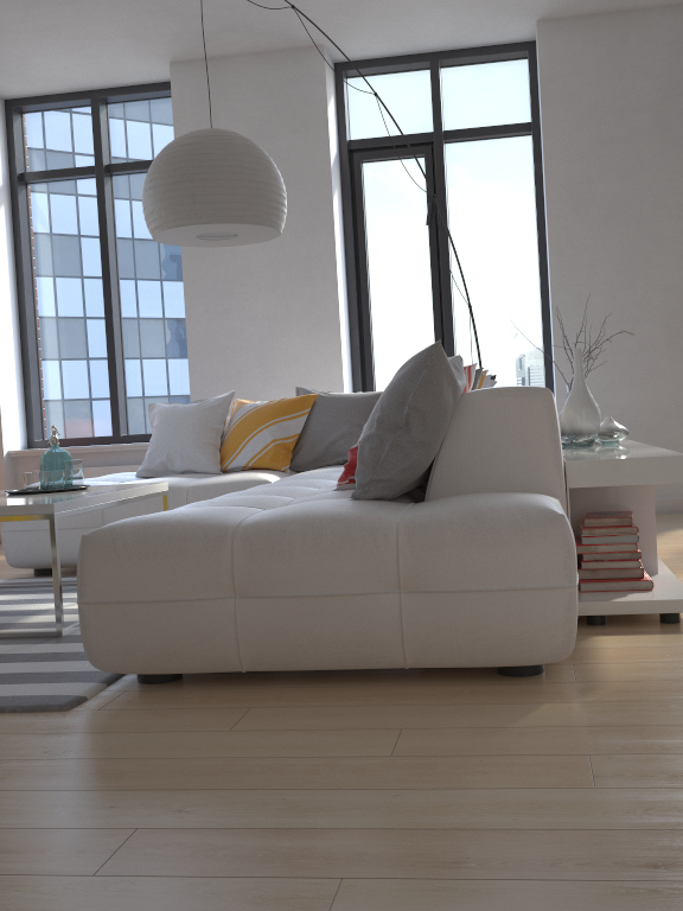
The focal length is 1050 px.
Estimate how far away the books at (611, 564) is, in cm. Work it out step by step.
Endpoints: (580, 564), (641, 563)
Physical size ≈ 19.7 cm
Apparent size = √((641 - 580)² + (564 - 563)²) = 61 px
Depth = focal length × physical size / apparent size = 1050 × 19.7 / 61 = 339.1 cm
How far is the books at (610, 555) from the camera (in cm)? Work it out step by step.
Endpoints: (580, 557), (641, 555)
Physical size ≈ 19.9 cm
Apparent size = √((641 - 580)² + (557 - 555)²) = 61 px
Depth = focal length × physical size / apparent size = 1050 × 19.9 / 61 = 342.5 cm
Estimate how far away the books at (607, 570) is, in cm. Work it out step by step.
Endpoints: (578, 571), (643, 569)
Physical size ≈ 21.2 cm
Apparent size = √((643 - 578)² + (571 - 569)²) = 65 px
Depth = focal length × physical size / apparent size = 1050 × 21.2 / 65 = 342.5 cm
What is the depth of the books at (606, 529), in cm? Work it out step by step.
Endpoints: (581, 531), (638, 529)
Physical size ≈ 18.5 cm
Apparent size = √((638 - 581)² + (531 - 529)²) = 57 px
Depth = focal length × physical size / apparent size = 1050 × 18.5 / 57 = 340.8 cm
